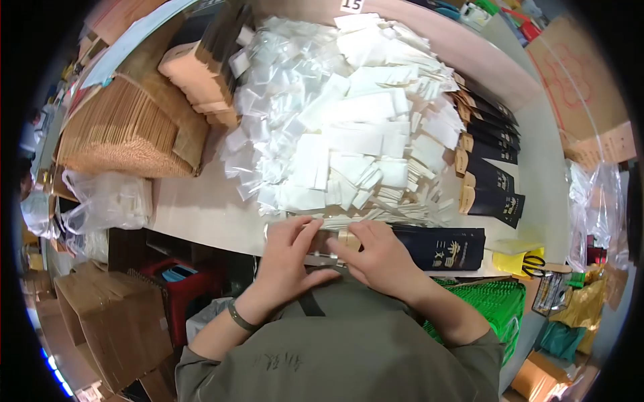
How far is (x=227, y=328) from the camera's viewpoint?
0.822 ft

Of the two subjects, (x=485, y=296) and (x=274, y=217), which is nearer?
(x=274, y=217)

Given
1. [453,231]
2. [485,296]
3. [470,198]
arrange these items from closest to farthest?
[453,231] → [470,198] → [485,296]

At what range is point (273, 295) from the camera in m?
0.28

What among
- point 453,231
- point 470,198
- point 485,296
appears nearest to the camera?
point 453,231

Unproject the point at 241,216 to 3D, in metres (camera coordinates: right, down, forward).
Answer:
(-0.183, 0.008, 0.410)

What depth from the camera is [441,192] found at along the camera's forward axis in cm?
43.9

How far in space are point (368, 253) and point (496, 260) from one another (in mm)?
429

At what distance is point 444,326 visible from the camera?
0.26 meters

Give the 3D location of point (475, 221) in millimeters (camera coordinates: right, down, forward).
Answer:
(380, 21, 431)

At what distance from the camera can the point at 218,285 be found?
2.832ft

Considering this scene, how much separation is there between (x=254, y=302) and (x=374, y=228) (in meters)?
0.22

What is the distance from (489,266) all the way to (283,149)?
59.8cm

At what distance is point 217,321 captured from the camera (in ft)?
0.86

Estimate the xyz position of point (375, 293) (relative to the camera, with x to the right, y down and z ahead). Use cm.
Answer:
(8.2, 13.8, 33.0)

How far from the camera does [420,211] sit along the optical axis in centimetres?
38.4

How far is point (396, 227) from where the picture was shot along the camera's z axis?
37.1 cm

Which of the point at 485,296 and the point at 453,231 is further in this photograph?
the point at 485,296

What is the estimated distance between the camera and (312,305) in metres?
0.30

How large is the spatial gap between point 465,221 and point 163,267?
3.877 ft

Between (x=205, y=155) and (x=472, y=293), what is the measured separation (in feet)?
3.48

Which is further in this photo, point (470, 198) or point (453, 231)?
point (470, 198)

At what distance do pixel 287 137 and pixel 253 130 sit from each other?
0.236 feet
